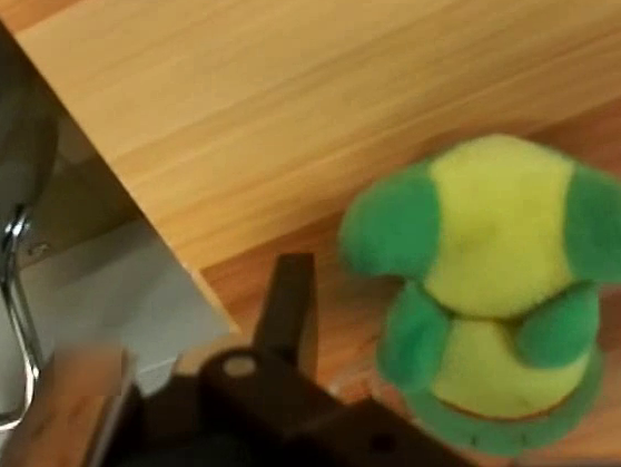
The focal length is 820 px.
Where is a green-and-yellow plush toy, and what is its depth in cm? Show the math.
Pixel: (499, 222)
Endpoints: (347, 213), (596, 343)
Size in the image = √((596 − 347)² + (343 − 213)²) = 281 px
True size ≈ 5.0 cm
Distance = focal length × true size ÷ size in the image = 820 × 5.0 ÷ 281 = 14.6 cm
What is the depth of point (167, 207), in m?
0.167
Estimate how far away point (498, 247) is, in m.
0.143
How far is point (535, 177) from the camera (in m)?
0.143
